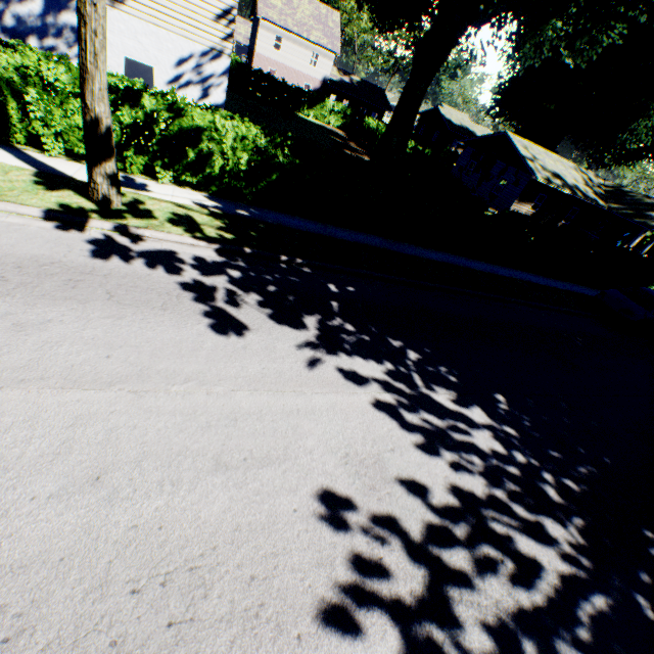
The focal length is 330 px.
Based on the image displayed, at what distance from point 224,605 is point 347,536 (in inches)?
58.5

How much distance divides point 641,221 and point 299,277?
3583 centimetres

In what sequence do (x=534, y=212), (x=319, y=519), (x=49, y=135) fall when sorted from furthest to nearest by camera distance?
1. (x=534, y=212)
2. (x=49, y=135)
3. (x=319, y=519)

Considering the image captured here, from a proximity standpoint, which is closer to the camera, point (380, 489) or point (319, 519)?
point (319, 519)

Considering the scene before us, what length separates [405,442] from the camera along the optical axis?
5.33 meters

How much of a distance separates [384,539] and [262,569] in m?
1.54

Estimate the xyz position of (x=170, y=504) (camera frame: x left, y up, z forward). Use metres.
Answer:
(1.70, -1.93, 3.55)

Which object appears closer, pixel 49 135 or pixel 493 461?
pixel 493 461

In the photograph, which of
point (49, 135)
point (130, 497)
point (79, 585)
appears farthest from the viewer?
point (49, 135)

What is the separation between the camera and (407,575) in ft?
12.5

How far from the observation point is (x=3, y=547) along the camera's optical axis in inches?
113

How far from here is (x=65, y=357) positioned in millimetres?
4461

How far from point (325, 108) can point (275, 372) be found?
39.7 meters

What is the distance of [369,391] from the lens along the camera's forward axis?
5961 mm

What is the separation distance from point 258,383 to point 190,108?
810cm

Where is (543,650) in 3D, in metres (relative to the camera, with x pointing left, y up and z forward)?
(-2.43, -3.64, 3.68)

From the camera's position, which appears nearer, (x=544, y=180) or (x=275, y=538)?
(x=275, y=538)

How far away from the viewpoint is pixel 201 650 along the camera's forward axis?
2812 millimetres

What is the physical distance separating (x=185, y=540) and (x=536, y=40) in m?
34.0

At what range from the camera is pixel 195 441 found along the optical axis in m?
4.17

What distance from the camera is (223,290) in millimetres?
6824

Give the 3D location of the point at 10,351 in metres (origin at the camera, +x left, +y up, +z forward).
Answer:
(4.12, -0.31, 4.26)

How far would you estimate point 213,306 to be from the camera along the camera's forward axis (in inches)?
249
